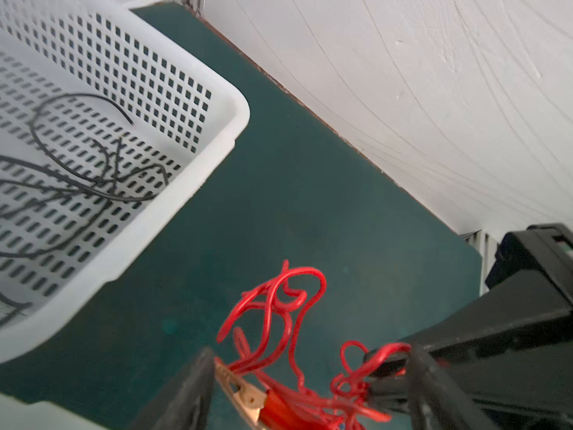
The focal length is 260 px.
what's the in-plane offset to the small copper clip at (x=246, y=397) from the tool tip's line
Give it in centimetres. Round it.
left by 2 centimeters, down by 2 centimeters
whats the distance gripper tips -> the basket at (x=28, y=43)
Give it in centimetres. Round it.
44 centimeters
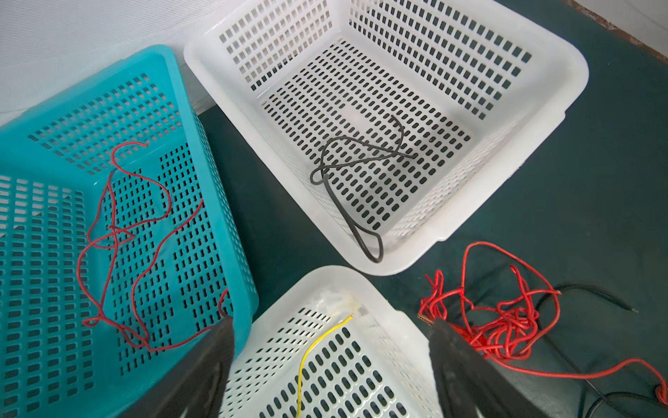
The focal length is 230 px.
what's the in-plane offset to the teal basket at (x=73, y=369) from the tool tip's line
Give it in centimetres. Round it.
left by 27 centimeters, down by 18 centimeters
